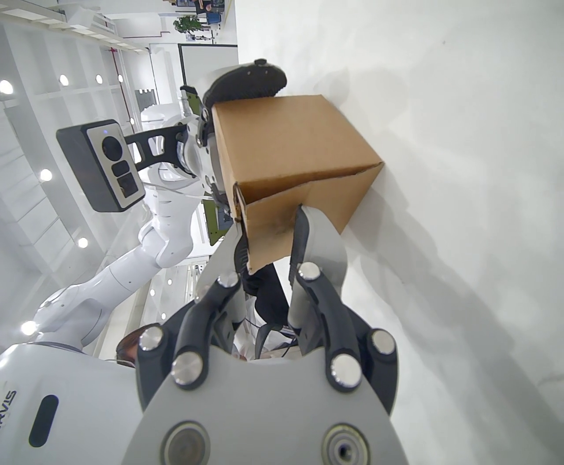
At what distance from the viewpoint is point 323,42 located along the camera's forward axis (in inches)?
5.50

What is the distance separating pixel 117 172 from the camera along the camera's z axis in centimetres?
15.6

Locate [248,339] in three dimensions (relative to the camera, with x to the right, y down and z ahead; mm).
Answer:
(-141, 526, 892)

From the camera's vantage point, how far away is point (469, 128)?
2.48 inches

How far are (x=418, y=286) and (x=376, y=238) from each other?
0.034 metres

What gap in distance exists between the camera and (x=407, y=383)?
10.7 cm

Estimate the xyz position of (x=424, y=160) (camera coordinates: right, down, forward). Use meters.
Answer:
(0.057, -0.023, 0.081)

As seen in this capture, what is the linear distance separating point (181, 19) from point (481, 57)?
18.937 ft

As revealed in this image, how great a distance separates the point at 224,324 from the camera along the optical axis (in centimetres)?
8.0

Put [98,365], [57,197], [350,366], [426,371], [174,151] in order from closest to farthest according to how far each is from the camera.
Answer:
1. [350,366]
2. [426,371]
3. [174,151]
4. [98,365]
5. [57,197]

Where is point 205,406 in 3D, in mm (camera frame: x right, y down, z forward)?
(-18, 46, 48)

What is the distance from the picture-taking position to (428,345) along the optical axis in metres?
0.090

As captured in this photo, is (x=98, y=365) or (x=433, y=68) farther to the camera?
(x=98, y=365)

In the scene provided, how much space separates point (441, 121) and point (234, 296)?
0.101 meters

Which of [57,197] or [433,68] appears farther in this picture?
[57,197]

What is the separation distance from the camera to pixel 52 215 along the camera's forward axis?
3.602 metres

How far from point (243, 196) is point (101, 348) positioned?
5.691 m

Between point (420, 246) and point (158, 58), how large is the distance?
6.928m

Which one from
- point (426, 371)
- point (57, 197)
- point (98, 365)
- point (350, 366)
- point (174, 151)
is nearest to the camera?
point (350, 366)

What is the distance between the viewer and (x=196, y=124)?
0.182 m

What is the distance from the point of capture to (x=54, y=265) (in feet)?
11.627
